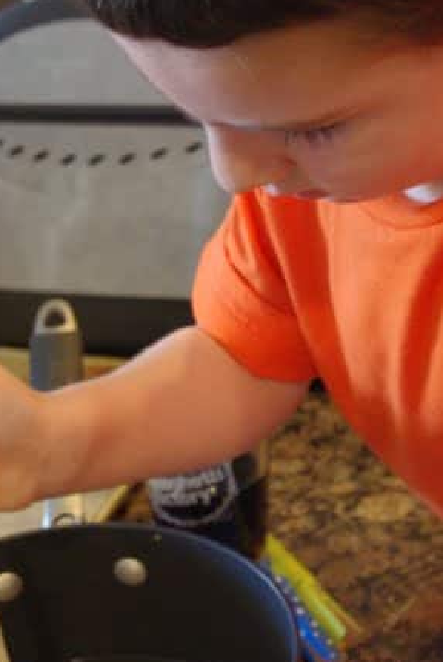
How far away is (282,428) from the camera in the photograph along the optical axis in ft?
3.00

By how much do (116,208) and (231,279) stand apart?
0.87 feet

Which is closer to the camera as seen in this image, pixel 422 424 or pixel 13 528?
pixel 422 424

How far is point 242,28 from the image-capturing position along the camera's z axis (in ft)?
1.39

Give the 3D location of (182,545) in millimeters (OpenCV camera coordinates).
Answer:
(-18, 100, 602)

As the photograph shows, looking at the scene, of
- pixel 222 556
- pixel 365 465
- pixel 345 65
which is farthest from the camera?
pixel 365 465

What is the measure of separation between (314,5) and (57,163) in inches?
23.1

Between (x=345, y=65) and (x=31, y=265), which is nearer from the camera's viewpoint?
(x=345, y=65)

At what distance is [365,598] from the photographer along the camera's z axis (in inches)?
29.3

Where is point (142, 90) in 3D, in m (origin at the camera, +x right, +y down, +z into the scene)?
(-0.06, -0.18, 0.96)

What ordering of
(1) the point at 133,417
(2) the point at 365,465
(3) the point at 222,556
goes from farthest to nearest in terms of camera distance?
(2) the point at 365,465, (1) the point at 133,417, (3) the point at 222,556

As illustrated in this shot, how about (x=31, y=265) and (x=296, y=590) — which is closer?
(x=296, y=590)

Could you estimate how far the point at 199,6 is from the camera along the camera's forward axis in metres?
0.42

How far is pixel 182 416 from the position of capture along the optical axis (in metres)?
0.71

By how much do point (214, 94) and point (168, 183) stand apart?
1.61ft

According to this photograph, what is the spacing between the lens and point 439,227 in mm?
575

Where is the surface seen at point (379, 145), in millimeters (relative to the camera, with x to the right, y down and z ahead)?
(60, -70, 482)

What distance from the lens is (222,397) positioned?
2.35 feet

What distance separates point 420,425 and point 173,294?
1.18ft

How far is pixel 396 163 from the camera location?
49 centimetres

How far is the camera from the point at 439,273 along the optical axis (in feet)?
1.93

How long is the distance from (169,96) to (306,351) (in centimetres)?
27

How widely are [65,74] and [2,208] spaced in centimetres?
11
